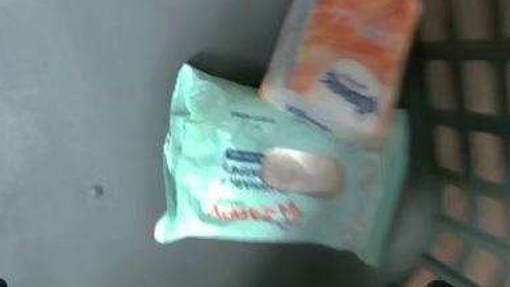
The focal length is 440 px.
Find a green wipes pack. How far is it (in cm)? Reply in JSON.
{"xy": [271, 183], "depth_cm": 20.4}
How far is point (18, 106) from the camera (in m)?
0.197
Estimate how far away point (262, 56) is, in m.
0.213
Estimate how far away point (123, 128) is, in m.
0.208
